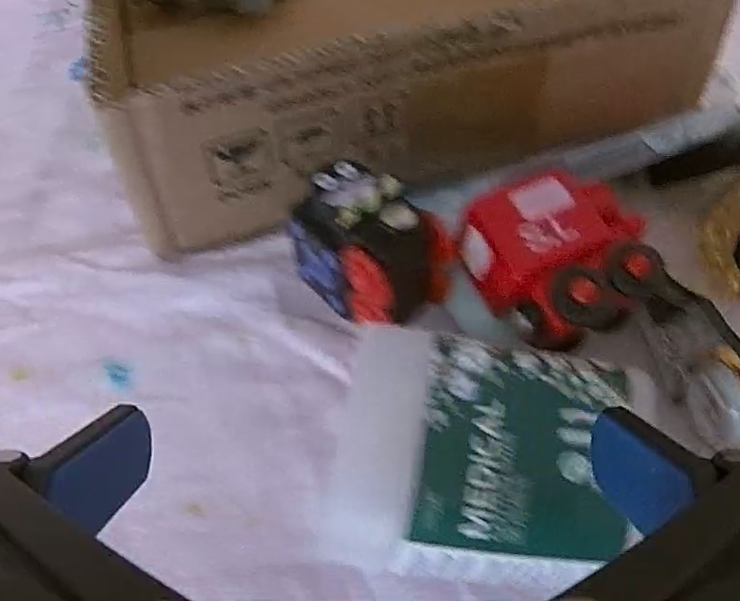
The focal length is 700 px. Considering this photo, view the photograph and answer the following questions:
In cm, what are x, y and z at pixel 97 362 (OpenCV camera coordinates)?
(-9.2, 2.2, 22.3)

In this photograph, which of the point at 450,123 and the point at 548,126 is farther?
the point at 548,126

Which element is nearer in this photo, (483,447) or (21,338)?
(483,447)

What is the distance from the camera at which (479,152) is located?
0.842 feet

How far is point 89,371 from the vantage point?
0.725 ft

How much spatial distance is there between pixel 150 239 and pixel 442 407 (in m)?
0.12

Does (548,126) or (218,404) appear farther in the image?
(548,126)

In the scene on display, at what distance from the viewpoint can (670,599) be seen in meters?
0.06

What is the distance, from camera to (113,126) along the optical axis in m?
0.19

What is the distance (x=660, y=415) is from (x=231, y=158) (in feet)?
0.53

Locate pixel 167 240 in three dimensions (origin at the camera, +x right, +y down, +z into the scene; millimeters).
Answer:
(-70, -20, 234)

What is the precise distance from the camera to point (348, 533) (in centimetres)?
15.9

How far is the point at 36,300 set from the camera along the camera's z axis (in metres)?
0.23

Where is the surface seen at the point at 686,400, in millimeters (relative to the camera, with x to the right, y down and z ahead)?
(103, 34, 211)

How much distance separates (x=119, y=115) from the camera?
186mm

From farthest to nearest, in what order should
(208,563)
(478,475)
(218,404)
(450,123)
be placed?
1. (450,123)
2. (218,404)
3. (208,563)
4. (478,475)

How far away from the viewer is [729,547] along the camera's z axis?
0.07 metres

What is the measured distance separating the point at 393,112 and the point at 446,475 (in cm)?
12.2

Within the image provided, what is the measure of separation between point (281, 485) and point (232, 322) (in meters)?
0.06

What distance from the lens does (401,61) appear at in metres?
0.21

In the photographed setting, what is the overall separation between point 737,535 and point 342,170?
160 mm

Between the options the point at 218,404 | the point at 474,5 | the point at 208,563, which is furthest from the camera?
the point at 474,5

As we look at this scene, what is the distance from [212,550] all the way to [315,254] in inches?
3.77
